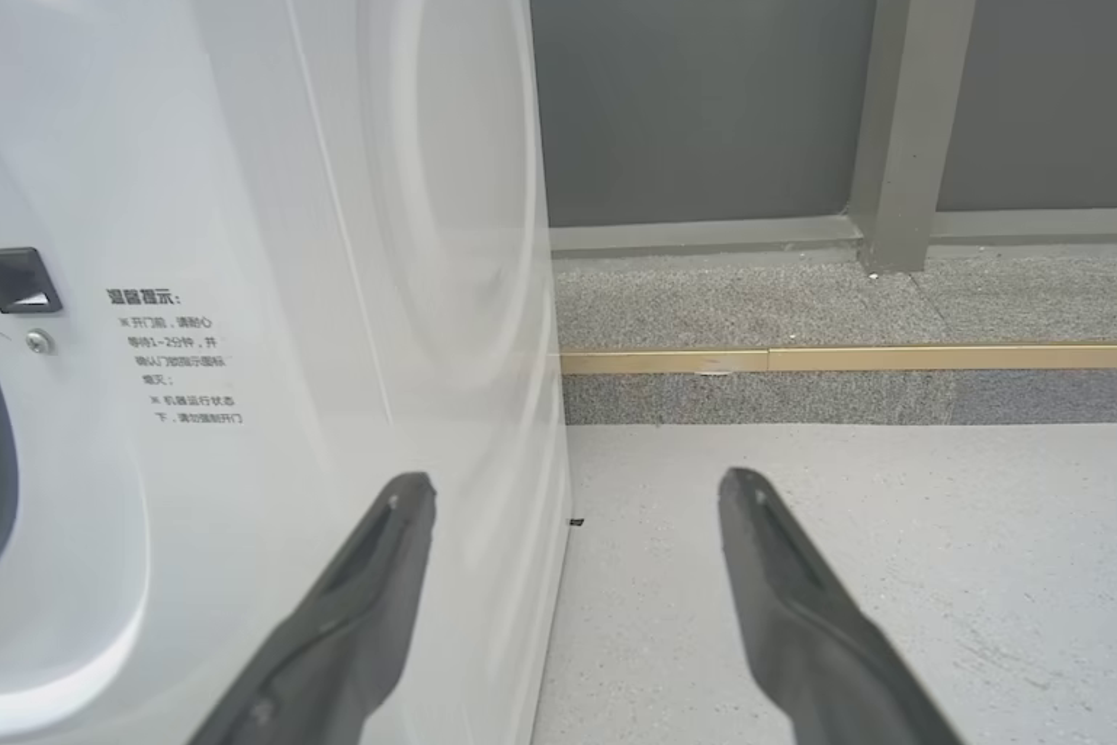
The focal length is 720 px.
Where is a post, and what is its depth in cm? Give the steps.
Pixel: (901, 58)
Edges: (868, 61), (962, 74)
Size in the image = √((962 - 868)² + (74 - 61)²) = 95 px
Real size ≈ 12.3 cm
Depth = focal length × real size / size in the image = 720 × 12.3 / 95 = 93.2 cm
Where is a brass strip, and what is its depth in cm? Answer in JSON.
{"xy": [1104, 356], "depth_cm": 87.4}
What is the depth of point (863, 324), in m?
0.957
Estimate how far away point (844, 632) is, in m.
0.078
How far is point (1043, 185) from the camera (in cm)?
107.4
